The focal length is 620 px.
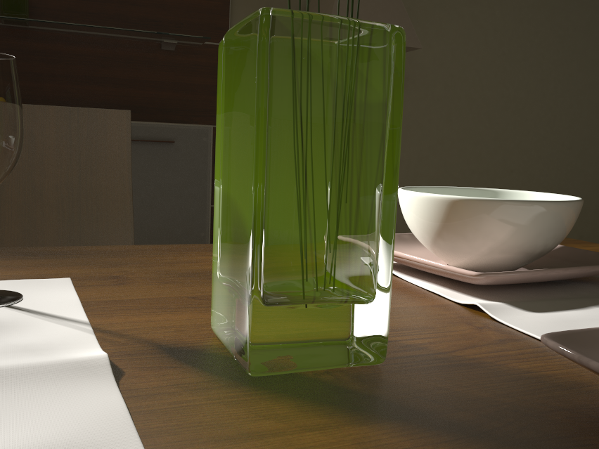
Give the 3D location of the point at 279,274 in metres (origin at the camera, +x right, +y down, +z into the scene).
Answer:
(-0.01, 0.03, 0.43)

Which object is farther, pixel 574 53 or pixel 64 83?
pixel 574 53

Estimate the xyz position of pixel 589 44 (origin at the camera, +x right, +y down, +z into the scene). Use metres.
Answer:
(1.85, -1.15, 4.03)

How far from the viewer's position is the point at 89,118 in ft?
4.30

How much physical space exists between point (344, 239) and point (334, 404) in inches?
4.5

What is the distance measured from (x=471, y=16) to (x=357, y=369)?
11.8ft

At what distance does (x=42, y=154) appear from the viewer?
127cm

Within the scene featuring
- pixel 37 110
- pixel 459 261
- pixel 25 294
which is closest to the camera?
pixel 25 294

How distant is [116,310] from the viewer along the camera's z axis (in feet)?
1.95

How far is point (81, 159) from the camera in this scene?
1.30m

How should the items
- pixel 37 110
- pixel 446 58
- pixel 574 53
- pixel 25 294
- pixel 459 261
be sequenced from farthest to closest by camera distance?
pixel 574 53
pixel 446 58
pixel 37 110
pixel 459 261
pixel 25 294

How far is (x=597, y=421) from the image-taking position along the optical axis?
0.39 meters

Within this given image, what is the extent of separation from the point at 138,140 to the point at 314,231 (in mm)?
2359

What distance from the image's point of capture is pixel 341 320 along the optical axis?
451 mm

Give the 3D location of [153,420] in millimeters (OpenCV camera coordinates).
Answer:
(-85, 114, 362)

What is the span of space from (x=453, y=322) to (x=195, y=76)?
8.84 ft

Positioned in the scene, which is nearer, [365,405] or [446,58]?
[365,405]

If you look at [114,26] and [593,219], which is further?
[593,219]

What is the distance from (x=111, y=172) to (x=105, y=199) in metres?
0.06

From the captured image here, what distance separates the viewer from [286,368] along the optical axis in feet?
1.44

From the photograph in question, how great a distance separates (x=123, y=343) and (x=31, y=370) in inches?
3.6

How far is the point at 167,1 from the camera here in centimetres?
298

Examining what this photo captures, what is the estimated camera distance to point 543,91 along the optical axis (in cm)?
394
